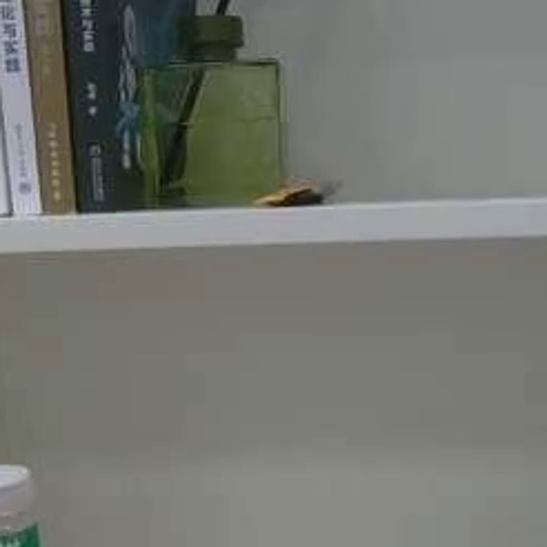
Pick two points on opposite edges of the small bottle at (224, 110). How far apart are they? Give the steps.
Physical size ≈ 8.9 cm
Endpoints: (144, 113), (284, 109)
Size in the image = sqrt((284 - 144)^2 + (113 - 109)^2) = 140 px
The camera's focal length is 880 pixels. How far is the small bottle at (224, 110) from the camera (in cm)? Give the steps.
Depth = focal length * physical size / size in the image = 880 * 8.9 / 140 = 55.9 cm
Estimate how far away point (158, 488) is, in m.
0.74
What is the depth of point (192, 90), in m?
0.55
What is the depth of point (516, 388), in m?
0.70
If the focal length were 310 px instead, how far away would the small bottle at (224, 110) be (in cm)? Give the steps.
Depth = focal length * physical size / size in the image = 310 * 8.9 / 140 = 19.7 cm
